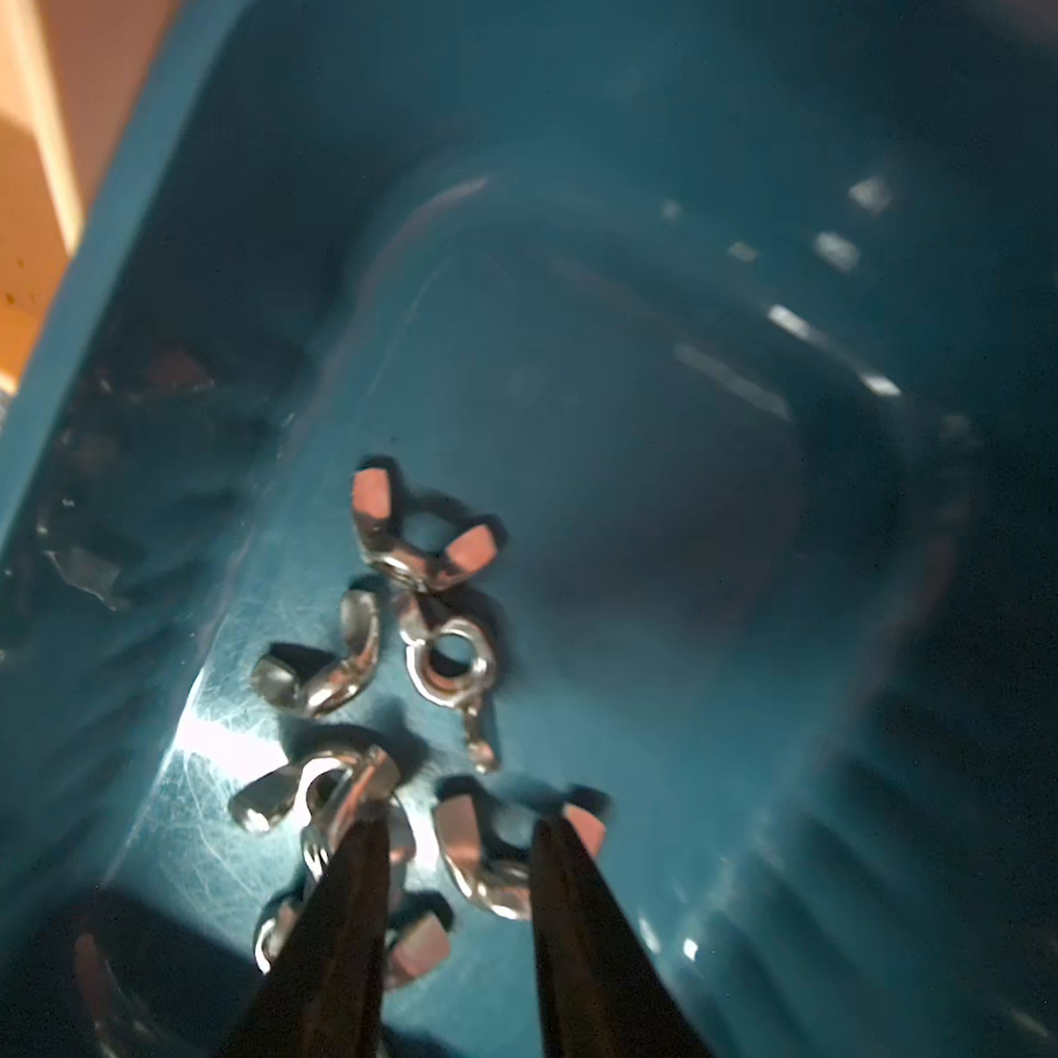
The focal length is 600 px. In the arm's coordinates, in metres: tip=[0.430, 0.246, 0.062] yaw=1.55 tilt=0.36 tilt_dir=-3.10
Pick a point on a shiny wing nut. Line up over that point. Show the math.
Shiny wing nut: at (405, 563)
Spot straight below the gripper: (458, 736)
Gap right in the picture ≈ -0.012 m
Gap up in the picture ≈ 0.038 m
Picture right, in the arm's axes = (cos(yaw), sin(yaw)) = (cos(1.55), sin(1.55)) = (0.021, 1.000)
Picture up, in the arm's axes = (-sin(yaw), cos(yaw)) = (-1.000, 0.021)
Move = gap right · picture right + gap up · picture up = -0.012 · (0.021, 1.000) + 0.038 · (-1.000, 0.021) = (-0.038, -0.011) m
New position = tip + move = (0.430, 0.246) + (-0.038, -0.011) = (0.392, 0.235) m
Length of the move = √((-0.038)² + (-0.011)²) = 0.040 m
Lined up to begin with (within 0.02 m)? 0.040 ≥ 0.02, so no
